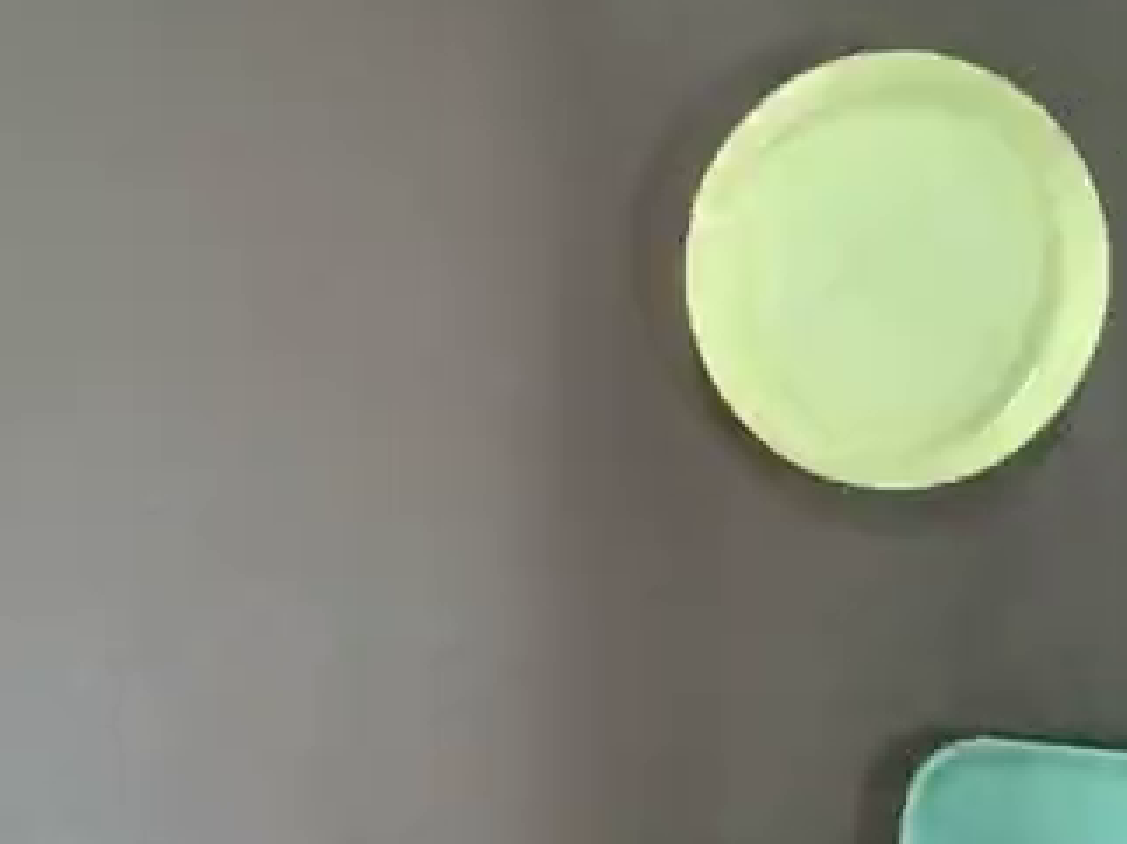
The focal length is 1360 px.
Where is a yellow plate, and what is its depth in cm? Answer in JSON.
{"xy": [901, 218], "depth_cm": 59.1}
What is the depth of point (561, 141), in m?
0.587
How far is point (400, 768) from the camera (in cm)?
59.9
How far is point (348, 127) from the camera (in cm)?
58.1
